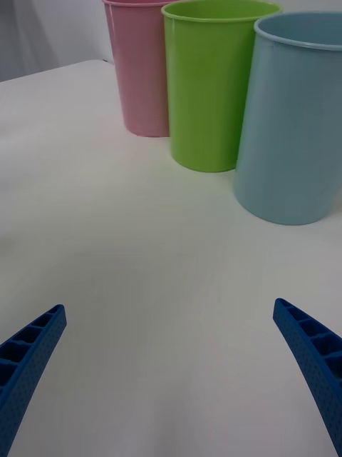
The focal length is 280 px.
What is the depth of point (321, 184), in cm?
34.6
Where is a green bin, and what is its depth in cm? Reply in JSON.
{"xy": [209, 56], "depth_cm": 35.5}
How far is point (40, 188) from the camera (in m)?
0.470
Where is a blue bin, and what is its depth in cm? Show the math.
Location: (290, 154)
Endpoints: (288, 13), (288, 223)
Size in the image = 223 - 13 = 210 px
Physical size ≈ 26.2 cm
Distance from the camera = focal length · physical size / size in the image = 280 · 26.2 / 210 = 34.9 cm
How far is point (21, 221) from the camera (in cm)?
41.5
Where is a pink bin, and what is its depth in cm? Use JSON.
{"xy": [137, 36], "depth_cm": 44.4}
